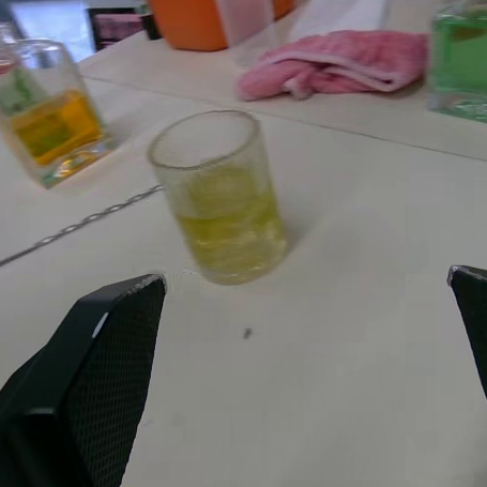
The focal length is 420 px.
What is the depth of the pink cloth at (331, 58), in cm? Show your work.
Real size ≈ 6.6 cm
Edge pixels: (329, 34), (334, 93)
Size in the image = √((334 − 329)² + (93 − 34)²) = 59 px
Depth = focal length × real size ÷ size in the image = 420 × 6.6 ÷ 59 = 47.0 cm
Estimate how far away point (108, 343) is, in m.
0.07
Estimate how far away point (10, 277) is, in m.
0.34
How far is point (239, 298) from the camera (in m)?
0.28
